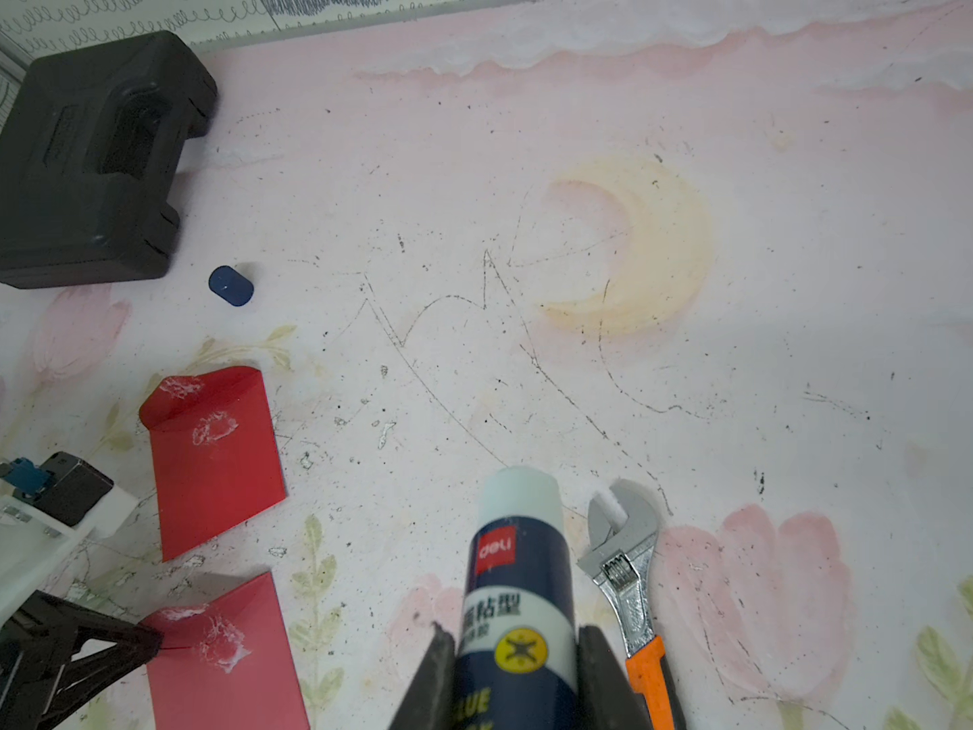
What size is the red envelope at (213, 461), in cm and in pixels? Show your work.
Physical size ≈ 11.9 cm
Endpoints: (199, 376), (225, 530)
Size in the image = √((225 − 199)² + (530 − 376)²) = 156 px
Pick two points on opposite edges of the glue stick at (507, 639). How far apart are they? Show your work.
Physical size ≈ 2.2 cm
Endpoints: (461, 638), (575, 642)
Size in the image = √((575 − 461)² + (642 − 638)²) = 114 px
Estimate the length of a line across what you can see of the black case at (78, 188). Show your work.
Physical size ≈ 23.7 cm
Endpoints: (50, 286), (121, 41)
Size in the image = √((121 − 50)² + (286 − 41)²) = 255 px
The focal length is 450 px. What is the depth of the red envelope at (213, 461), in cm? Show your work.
Distance from the camera = focal length × physical size / size in the image = 450 × 11.9 / 156 = 34.3 cm
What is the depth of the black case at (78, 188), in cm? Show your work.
Distance from the camera = focal length × physical size / size in the image = 450 × 23.7 / 255 = 41.8 cm
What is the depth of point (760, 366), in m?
0.304
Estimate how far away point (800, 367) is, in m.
0.299
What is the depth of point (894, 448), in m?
0.275
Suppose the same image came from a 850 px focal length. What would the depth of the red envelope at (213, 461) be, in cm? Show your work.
Distance from the camera = focal length × physical size / size in the image = 850 × 11.9 / 156 = 64.8 cm
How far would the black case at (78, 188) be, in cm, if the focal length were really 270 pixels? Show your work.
Distance from the camera = focal length × physical size / size in the image = 270 × 23.7 / 255 = 25.1 cm
